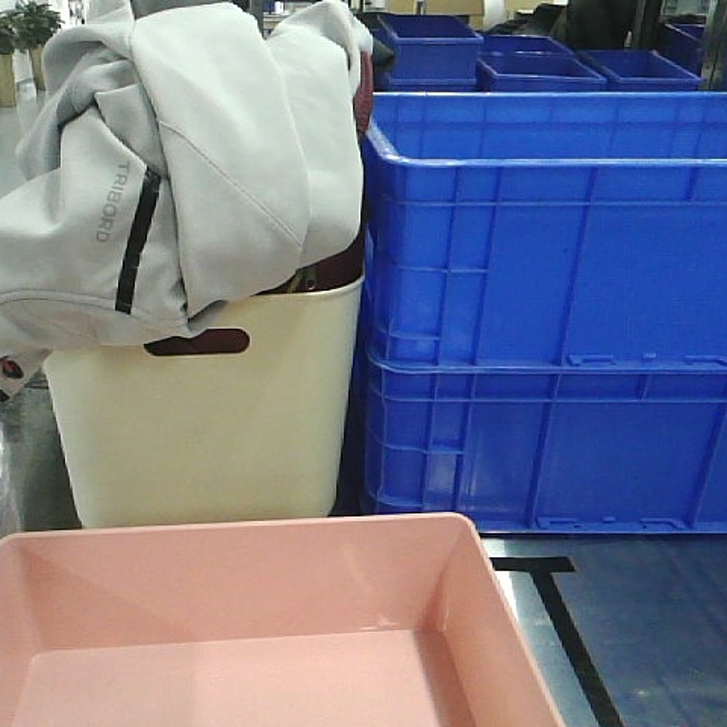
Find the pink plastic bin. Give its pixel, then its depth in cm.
(420, 603), 54.5 cm
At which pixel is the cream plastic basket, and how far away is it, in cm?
(262, 430), 58.6 cm
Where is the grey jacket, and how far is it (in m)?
(180, 162), 0.411 m
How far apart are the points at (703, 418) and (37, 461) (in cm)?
61.4
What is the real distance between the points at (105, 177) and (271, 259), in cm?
10.7
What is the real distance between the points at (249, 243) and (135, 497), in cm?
26.7
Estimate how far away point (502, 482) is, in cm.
63.4
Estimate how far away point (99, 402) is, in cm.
56.1
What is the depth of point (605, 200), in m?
0.527
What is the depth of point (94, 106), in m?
0.440
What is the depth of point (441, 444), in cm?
61.1
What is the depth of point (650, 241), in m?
0.539
